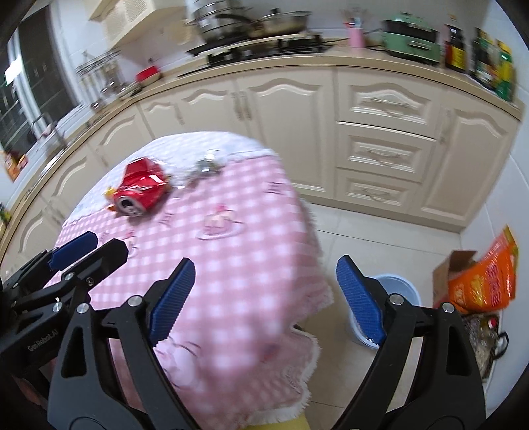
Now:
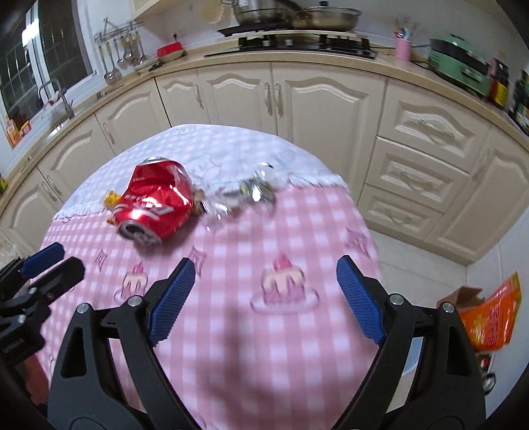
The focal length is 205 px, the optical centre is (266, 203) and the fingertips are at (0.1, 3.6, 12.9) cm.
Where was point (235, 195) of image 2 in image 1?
[193, 173]
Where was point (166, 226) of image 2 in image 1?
[148, 198]
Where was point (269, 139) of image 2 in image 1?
[222, 135]
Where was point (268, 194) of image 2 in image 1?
[214, 169]
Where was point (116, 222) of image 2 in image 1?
[114, 204]
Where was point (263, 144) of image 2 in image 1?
[218, 139]
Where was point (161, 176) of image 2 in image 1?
[143, 169]
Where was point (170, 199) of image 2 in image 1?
[150, 182]
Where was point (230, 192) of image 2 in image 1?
[190, 172]
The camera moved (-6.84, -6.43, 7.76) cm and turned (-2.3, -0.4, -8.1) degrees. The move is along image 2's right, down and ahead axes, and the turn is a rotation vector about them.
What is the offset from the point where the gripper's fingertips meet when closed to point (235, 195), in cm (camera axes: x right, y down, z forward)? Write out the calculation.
Match in image 1: (193, 173)
Lens distortion: too large to triangulate
Depth by eye: about 22.3 cm
Right of the camera = (x - centre x) * depth / focal length = (235 - 266) * 22.3 / 205 = -3.4 cm
Down from the camera = (y - centre y) * depth / focal length = (195 - 203) * 22.3 / 205 = -0.9 cm
From the fingertips = (right, down, depth) - fingertips = (-3.4, -0.9, 22.3) - (0.1, 3.6, 12.9) = (-3.5, -4.5, 9.4) cm
Is that point where the fingertips would close? no
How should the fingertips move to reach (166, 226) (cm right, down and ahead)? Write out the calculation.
Match in image 1: (148, 198)
Lens distortion: too large to triangulate
Depth by eye: about 18.5 cm
Right of the camera: about -9.9 cm
Down from the camera: about 2.3 cm
From the fingertips = (right, down, depth) - fingertips = (-9.9, 2.3, 18.5) - (0.1, 3.6, 12.9) = (-10.0, -1.3, 5.6) cm
Is that point where the fingertips would close? no
